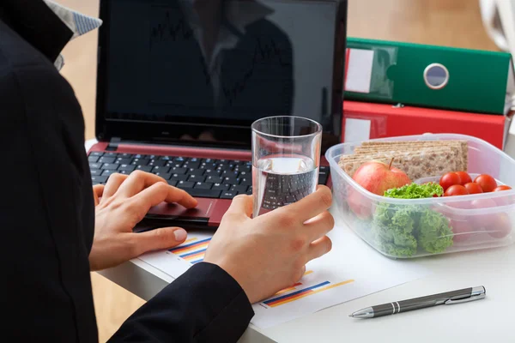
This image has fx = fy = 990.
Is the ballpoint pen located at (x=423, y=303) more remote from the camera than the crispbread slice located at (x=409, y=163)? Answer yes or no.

No.

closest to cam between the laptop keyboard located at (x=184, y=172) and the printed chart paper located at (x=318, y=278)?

The printed chart paper.

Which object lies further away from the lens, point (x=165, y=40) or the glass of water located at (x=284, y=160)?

Point (x=165, y=40).

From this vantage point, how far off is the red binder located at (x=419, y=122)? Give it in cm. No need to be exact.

122 cm.

